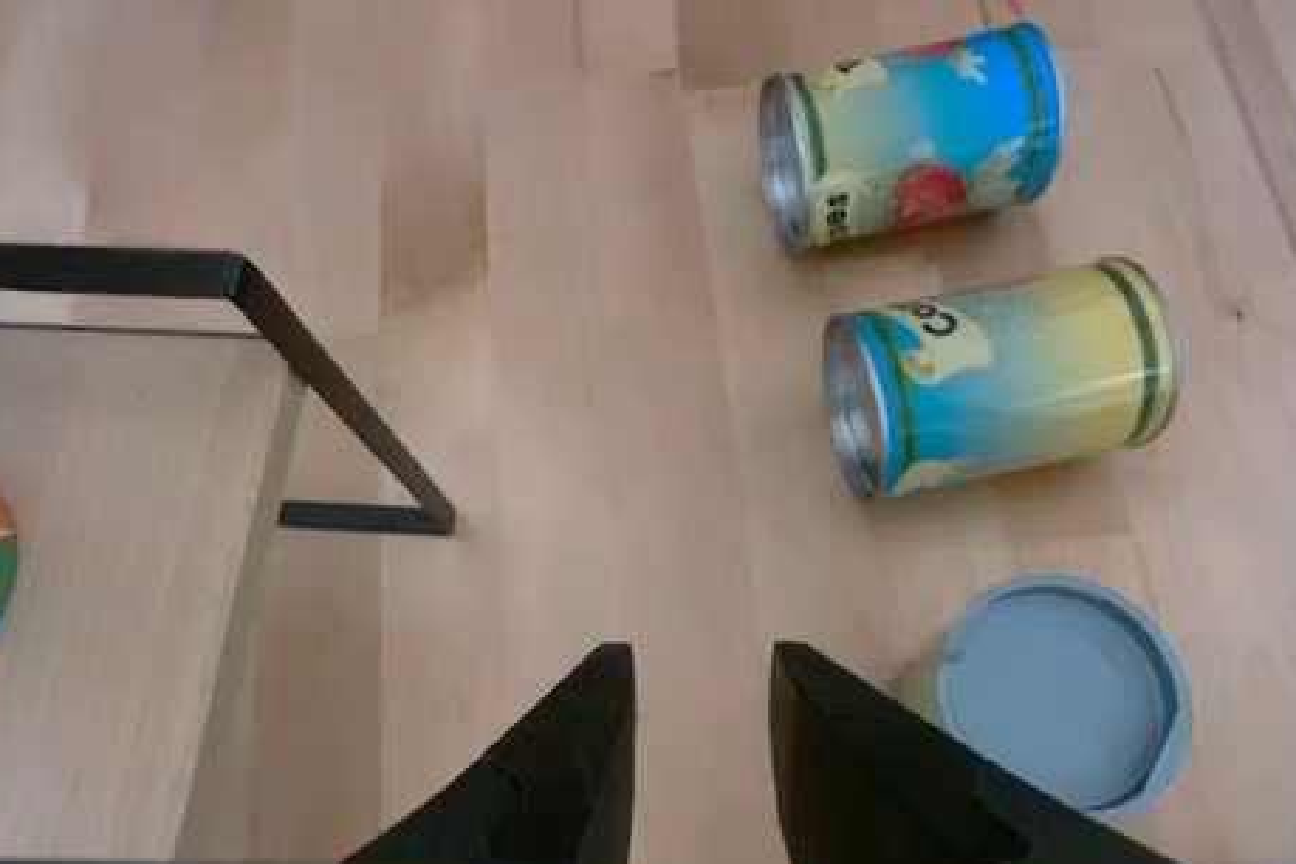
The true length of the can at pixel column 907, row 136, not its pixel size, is 0.11 m.
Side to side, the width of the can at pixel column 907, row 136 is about 0.06 m.
